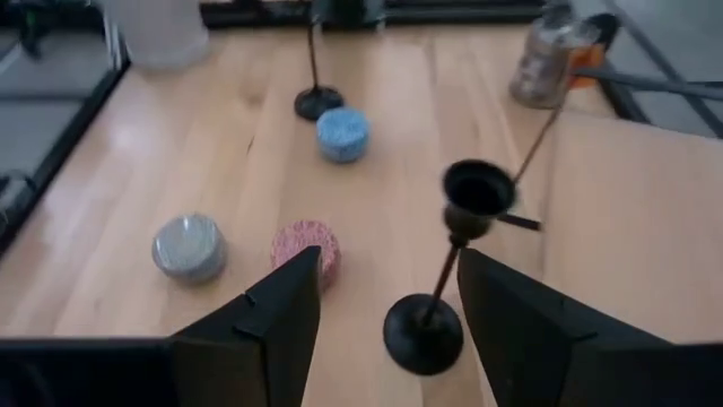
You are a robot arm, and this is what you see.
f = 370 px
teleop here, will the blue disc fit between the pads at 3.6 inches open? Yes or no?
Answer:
yes
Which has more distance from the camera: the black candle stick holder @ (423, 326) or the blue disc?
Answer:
the blue disc
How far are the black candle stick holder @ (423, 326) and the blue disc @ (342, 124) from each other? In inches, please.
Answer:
9.5 inches
